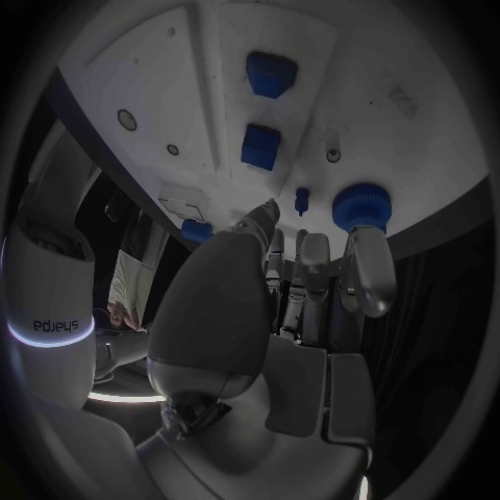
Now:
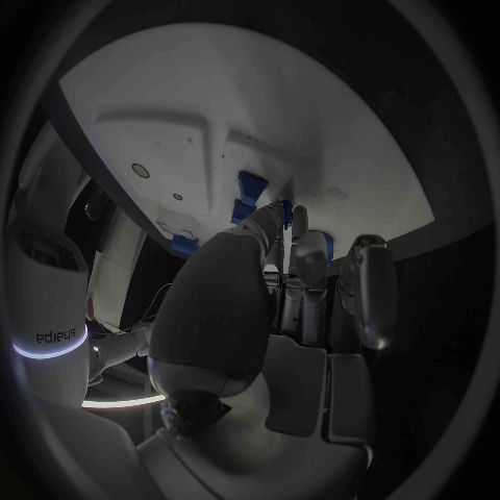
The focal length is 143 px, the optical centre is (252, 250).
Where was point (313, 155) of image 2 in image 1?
[358, 22]
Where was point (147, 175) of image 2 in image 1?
[134, 125]
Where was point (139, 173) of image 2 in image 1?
[125, 125]
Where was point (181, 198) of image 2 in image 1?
[177, 151]
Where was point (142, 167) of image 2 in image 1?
[127, 113]
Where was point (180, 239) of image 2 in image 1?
[190, 224]
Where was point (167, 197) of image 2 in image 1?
[163, 156]
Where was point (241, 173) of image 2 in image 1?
[249, 59]
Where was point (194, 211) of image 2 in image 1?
[199, 177]
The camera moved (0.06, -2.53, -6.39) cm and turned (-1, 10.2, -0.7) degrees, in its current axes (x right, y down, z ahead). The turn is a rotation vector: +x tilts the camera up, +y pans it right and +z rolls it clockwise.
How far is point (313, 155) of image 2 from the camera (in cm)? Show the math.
In image 1: (358, 22)
Lens distortion: too large to triangulate
Estimated depth ~ 8.8 cm
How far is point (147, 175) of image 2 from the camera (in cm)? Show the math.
In image 1: (134, 125)
Lens distortion: too large to triangulate
Estimated depth ~ 12.5 cm
